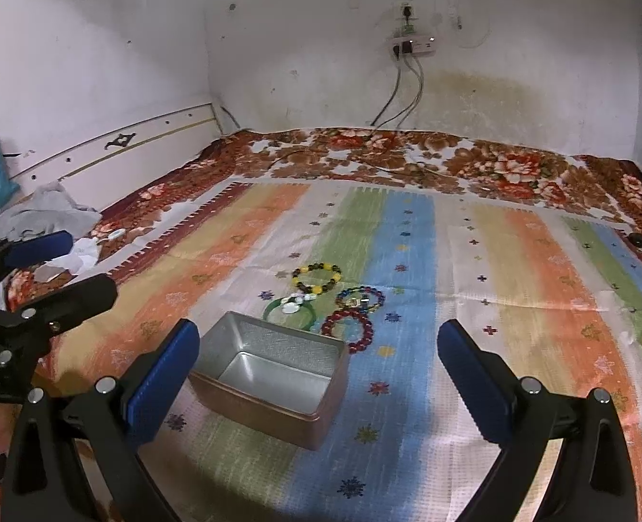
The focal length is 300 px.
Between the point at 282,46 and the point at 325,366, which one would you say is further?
the point at 282,46

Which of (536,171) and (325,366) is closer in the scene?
(325,366)

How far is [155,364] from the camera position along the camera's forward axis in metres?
0.08

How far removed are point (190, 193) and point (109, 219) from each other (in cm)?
27.1

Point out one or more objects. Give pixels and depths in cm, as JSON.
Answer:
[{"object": "tin", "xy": [273, 375], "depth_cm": 31.8}]

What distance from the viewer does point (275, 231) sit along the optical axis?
1.989ft

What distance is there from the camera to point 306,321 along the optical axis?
0.40 m

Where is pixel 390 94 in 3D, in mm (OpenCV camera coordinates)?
(281, -659, 1018)

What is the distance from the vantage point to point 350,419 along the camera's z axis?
0.872 feet

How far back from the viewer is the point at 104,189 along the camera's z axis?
0.80 metres

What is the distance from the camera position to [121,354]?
0.32 meters

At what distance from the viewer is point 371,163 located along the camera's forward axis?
952 mm

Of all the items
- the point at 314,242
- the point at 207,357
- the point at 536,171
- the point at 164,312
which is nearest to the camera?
the point at 207,357

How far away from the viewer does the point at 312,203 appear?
715 mm

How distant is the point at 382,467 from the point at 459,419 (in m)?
0.09

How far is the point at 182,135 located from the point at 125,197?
1.416 ft

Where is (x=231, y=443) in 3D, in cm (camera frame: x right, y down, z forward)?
(-8.9, 18.3, 24.4)

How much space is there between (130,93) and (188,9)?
22.66 inches
